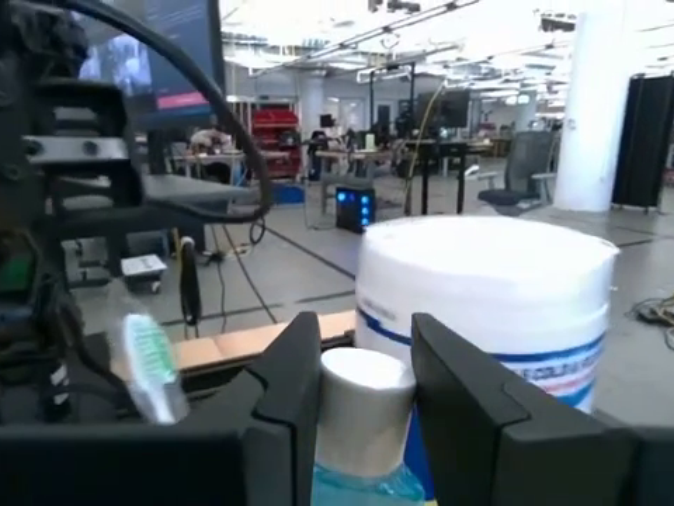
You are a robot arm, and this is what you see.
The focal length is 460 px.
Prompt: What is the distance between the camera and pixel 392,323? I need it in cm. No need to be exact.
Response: 19

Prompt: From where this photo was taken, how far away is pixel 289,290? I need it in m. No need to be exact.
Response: 3.27

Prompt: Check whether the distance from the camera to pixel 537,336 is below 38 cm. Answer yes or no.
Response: yes

